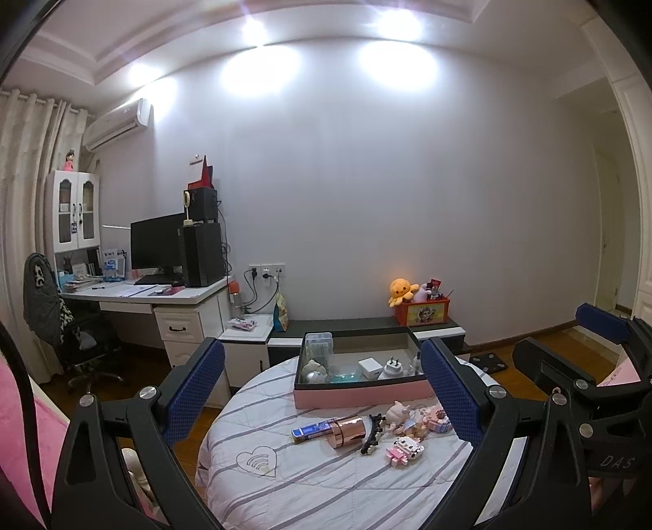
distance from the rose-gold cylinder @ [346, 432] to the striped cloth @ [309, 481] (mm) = 93
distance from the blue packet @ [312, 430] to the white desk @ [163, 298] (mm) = 1113
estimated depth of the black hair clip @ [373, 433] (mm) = 320
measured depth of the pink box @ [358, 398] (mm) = 401
